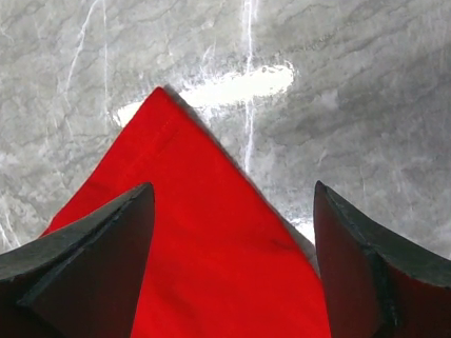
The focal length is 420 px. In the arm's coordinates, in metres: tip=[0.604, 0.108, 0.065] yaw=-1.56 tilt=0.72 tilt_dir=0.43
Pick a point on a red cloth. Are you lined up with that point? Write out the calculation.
Red cloth: pixel (232, 317)
Going straight down, the gripper lands at: (268, 162)
Gap right in the image ≈ -0.018 m
Gap up in the image ≈ -0.085 m
Image right, in the arm's axes = (cos(yaw), sin(yaw)) = (cos(-1.56), sin(-1.56)) = (0.011, -1.000)
Image up, in the arm's axes = (-sin(yaw), cos(yaw)) = (1.000, 0.011)
Move = gap right · image right + gap up · image up = -0.018 · (0.011, -1.000) + (-0.085) · (1.000, 0.011) = (-0.085, 0.017) m
Goal = tip + move = (0.604, 0.108) + (-0.085, 0.017) = (0.519, 0.125) m
Length of the move = √((-0.085)² + 0.017²) = 0.087 m
Lined up (within 0.02 m)? 0.087 ≥ 0.02, so no
